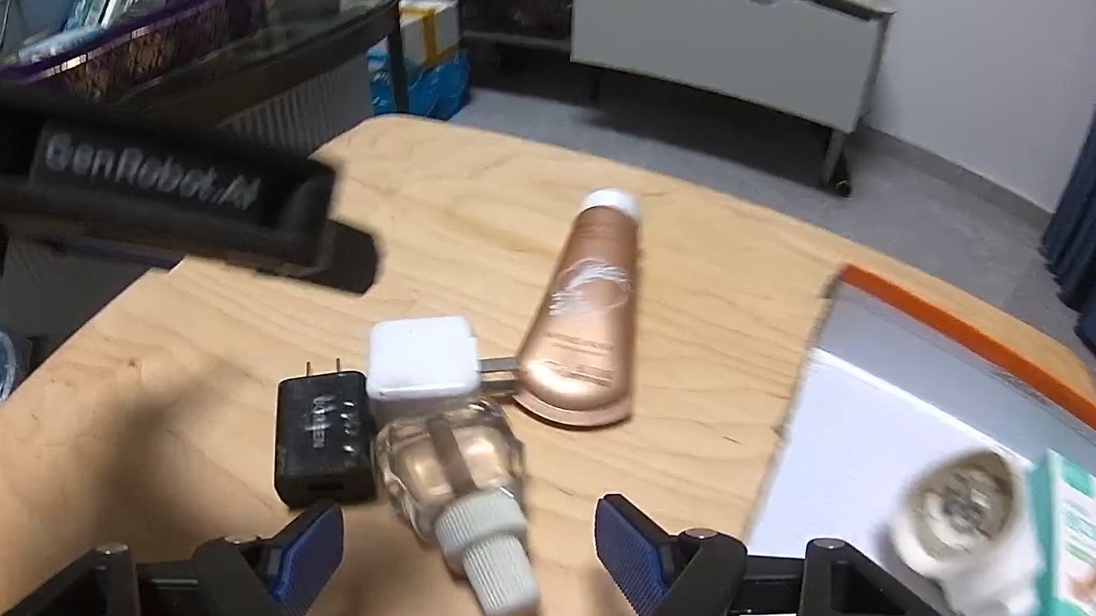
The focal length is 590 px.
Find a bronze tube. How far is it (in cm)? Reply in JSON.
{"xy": [583, 311], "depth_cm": 23.8}
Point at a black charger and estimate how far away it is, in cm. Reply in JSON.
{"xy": [322, 446], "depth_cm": 19.5}
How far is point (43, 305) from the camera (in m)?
0.457
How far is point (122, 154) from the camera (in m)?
0.069
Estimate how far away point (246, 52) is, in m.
0.411
